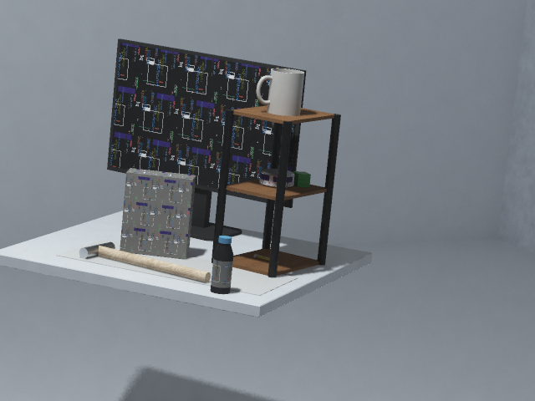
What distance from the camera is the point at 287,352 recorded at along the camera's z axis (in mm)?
6884

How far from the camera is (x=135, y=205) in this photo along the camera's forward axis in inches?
195.04

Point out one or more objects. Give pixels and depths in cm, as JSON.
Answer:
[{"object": "cube", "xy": [302, 179], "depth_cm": 499.9}, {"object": "mug", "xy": [283, 92], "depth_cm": 487.7}]

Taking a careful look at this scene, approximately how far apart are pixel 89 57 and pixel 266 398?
2.109 meters

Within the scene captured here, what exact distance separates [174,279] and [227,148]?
0.365m

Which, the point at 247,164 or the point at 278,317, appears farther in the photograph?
the point at 278,317

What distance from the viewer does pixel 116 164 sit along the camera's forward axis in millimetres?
5424

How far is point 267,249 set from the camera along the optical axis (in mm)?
5136

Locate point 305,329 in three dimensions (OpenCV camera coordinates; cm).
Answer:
(13.6, 46.2, 721.9)

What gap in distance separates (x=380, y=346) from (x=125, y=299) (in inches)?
38.47

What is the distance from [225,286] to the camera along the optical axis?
466.1 centimetres

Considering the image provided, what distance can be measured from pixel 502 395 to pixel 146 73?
1.950 metres

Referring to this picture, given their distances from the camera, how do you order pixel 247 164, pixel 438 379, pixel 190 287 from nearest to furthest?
pixel 190 287 → pixel 247 164 → pixel 438 379

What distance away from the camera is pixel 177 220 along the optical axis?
4.951 metres

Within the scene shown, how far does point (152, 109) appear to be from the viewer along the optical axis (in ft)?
17.534

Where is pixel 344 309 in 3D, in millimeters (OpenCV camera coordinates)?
(290, 409, 7569)

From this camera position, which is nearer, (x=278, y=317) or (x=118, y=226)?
(x=118, y=226)

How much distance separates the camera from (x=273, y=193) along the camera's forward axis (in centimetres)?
489.0
